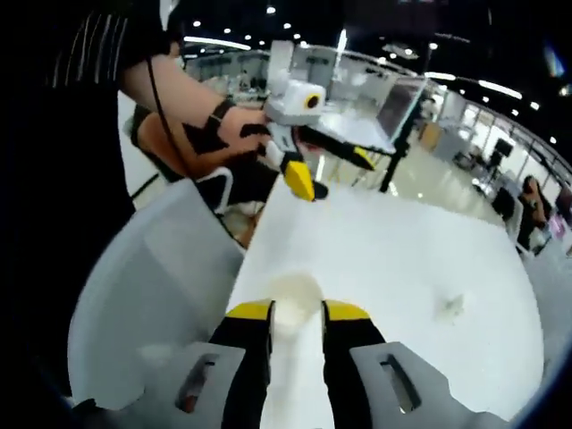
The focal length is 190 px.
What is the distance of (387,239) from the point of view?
1.367ft

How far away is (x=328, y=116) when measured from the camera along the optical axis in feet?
2.203

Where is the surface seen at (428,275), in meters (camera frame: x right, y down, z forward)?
(0.304, 0.134, 0.344)

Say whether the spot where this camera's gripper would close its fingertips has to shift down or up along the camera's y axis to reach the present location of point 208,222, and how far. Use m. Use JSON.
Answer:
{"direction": "up", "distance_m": 0.048}

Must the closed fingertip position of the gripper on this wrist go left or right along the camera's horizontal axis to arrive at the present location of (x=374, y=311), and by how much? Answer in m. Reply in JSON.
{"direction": "right", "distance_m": 0.128}

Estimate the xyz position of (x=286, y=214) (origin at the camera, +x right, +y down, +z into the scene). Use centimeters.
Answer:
(-2.3, -0.8, 44.7)

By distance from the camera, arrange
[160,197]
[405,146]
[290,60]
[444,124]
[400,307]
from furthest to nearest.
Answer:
1. [290,60]
2. [444,124]
3. [405,146]
4. [400,307]
5. [160,197]

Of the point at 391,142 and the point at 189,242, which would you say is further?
the point at 391,142

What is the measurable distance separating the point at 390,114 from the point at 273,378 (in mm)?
733

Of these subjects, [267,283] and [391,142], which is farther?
[391,142]

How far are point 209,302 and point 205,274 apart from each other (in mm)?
49

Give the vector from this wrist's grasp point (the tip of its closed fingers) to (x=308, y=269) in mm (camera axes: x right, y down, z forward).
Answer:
(12, 41, 213)

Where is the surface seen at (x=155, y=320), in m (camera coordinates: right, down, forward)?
(-0.193, 0.141, 0.177)

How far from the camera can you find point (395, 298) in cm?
30.4

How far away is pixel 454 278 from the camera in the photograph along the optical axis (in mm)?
337

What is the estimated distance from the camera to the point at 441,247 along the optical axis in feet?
1.357

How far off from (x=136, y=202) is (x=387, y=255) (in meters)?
2.239

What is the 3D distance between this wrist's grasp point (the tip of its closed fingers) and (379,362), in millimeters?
82

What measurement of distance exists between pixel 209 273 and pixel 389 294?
330 mm

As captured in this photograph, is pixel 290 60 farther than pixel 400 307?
Yes

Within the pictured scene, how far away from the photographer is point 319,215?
45.5 centimetres

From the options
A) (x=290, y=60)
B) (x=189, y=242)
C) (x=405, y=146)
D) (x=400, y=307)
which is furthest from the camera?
(x=290, y=60)

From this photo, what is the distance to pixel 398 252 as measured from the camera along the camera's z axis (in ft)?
1.283

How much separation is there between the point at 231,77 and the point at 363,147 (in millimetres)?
6451

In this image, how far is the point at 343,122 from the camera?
2.024ft

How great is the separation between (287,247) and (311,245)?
50 millimetres

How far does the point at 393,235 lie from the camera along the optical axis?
430mm
